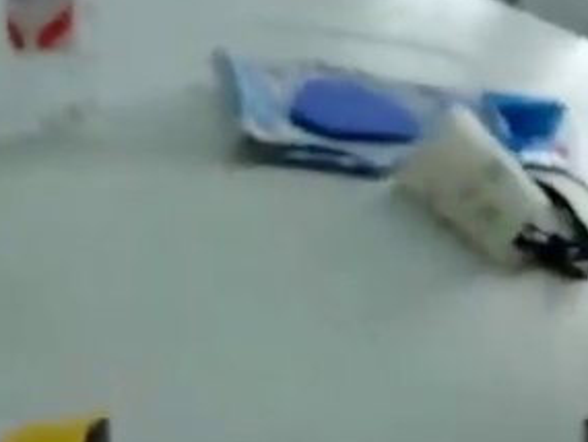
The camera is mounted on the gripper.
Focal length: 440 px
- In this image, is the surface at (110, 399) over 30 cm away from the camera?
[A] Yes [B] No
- [B]
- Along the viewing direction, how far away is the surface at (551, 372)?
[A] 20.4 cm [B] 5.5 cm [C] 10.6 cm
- [A]
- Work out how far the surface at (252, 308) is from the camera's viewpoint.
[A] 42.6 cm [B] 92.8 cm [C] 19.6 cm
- [C]
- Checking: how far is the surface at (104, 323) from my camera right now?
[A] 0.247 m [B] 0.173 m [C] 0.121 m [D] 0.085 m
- [B]
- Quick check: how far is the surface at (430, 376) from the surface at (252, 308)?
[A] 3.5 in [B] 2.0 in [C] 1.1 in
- [A]
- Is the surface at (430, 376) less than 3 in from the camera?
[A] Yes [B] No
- [B]
